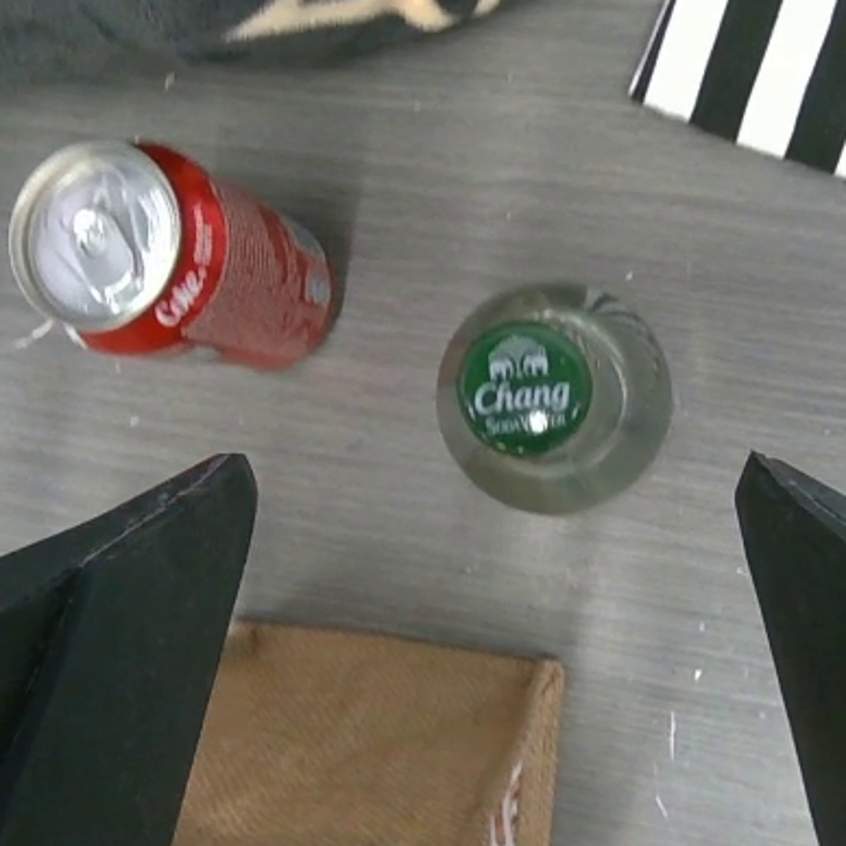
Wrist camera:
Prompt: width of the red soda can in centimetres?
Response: 5.7 cm

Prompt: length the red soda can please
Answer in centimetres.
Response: 11.0 cm

